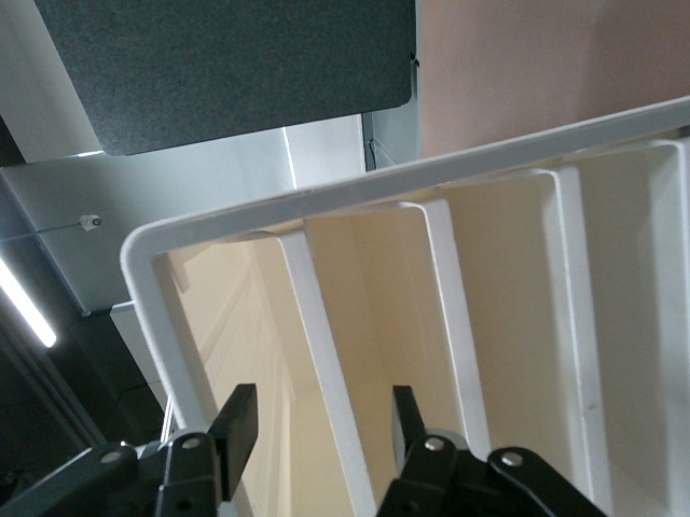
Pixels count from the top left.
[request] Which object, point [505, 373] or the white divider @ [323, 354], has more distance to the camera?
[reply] Point [505, 373].
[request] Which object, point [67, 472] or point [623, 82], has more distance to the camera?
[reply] Point [623, 82].
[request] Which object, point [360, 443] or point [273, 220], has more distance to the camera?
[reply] Point [360, 443].
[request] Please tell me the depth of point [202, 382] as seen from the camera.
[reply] 0.190 metres.
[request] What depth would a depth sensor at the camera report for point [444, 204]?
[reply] 0.193 metres.
